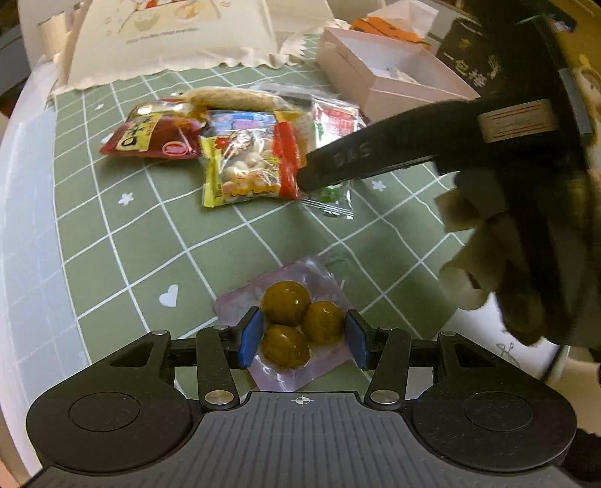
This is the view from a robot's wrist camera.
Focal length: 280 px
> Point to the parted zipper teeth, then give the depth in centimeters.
parted zipper teeth not visible
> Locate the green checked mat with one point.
<150, 233>
